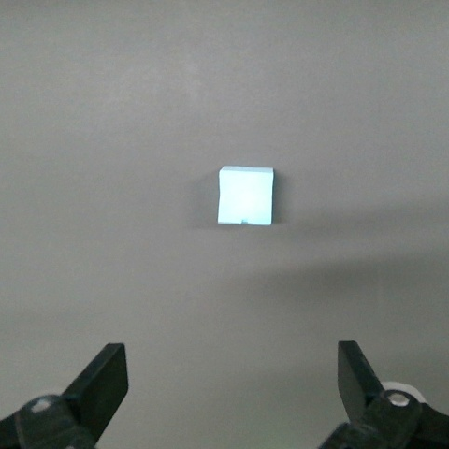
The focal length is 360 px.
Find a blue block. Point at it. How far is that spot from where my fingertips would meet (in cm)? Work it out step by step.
Where the fingertips would meet: at (233, 365), depth ~ 16.4 cm
Blue block: at (245, 195), depth ~ 39.7 cm
Ahead = object depth - fingertip depth = 39.7 - 16.4 = 23.3 cm
Right of the fingertips ~ -0.2 cm
Down from the fingertips ~ -9.8 cm
Distance = sqrt(ahead**2 + right**2 + down**2) = sqrt(23.3**2 + (-0.2)**2 + (-9.8)**2) = 25.3 cm
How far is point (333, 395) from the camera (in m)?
0.525
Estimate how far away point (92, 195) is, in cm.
46.4
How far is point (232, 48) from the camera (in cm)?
42.3
